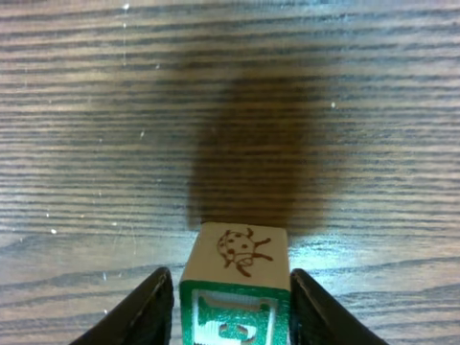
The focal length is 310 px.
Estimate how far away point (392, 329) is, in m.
0.117
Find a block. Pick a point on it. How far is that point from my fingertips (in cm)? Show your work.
Where the fingertips would meet: pixel (227, 285), depth ≈ 9.5 cm
Block: pixel (236, 281), depth ≈ 8.2 cm
Ahead = object depth - fingertip depth = 8.2 - 9.5 = -1.3 cm
Right of the fingertips ≈ 0.2 cm
Down from the fingertips ≈ -0.6 cm
Total distance = sqrt(ahead^2 + right^2 + down^2) = sqrt((-1.3)^2 + 0.2^2 + (-0.6)^2) = 1.4 cm
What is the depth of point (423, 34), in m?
0.082
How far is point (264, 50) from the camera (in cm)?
8.8
